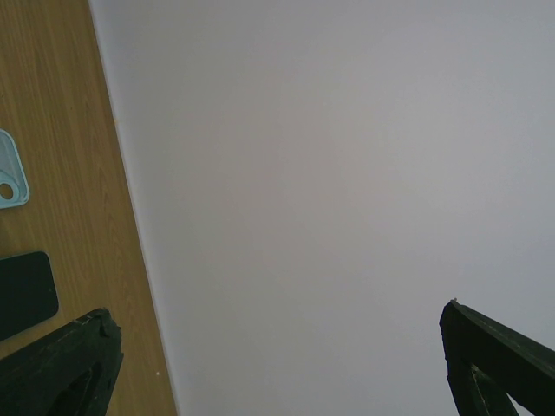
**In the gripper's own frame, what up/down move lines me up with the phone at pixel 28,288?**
Down by 14.1 cm

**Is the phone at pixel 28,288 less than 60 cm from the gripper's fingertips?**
Yep

